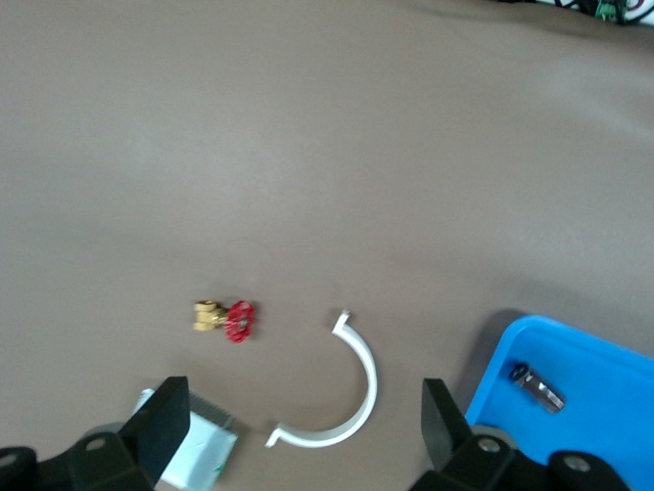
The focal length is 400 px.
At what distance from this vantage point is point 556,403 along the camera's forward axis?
0.460 metres

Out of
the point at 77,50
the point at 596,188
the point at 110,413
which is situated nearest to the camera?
the point at 596,188

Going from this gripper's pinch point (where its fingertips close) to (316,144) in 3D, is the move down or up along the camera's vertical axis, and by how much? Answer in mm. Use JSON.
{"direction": "up", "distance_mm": 191}

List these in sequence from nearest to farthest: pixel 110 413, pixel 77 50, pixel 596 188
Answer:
1. pixel 596 188
2. pixel 77 50
3. pixel 110 413

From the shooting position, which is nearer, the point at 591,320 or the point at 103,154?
the point at 591,320

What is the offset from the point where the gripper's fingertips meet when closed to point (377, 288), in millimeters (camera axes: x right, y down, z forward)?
(69, -13, 331)

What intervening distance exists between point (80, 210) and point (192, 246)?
0.527 ft

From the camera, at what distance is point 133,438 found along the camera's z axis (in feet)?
0.374

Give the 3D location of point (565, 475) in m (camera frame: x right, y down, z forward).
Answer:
(0.055, 0.052, 0.091)

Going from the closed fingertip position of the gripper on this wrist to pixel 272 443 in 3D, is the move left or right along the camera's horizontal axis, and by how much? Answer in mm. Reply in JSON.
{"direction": "left", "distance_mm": 63}

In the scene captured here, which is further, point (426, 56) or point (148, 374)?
point (148, 374)

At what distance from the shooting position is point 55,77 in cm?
50.7

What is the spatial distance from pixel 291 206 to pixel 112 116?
0.851 feet

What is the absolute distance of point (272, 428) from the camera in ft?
1.717

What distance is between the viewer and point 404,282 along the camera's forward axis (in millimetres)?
491

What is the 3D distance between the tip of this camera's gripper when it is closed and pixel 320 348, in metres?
0.350

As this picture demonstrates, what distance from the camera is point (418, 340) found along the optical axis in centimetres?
49.6

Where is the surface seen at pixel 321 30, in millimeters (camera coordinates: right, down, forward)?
(-11, -264, 474)

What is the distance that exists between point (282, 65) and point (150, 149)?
198mm

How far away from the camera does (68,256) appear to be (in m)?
0.527

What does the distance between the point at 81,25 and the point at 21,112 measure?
0.451 feet

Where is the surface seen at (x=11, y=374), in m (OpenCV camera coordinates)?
(-0.445, 0.175, 0.549)

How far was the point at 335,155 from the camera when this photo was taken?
48.6cm

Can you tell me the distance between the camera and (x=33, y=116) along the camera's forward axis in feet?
1.686

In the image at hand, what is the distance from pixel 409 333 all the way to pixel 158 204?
361 mm

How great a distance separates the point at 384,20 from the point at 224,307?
40.4 cm
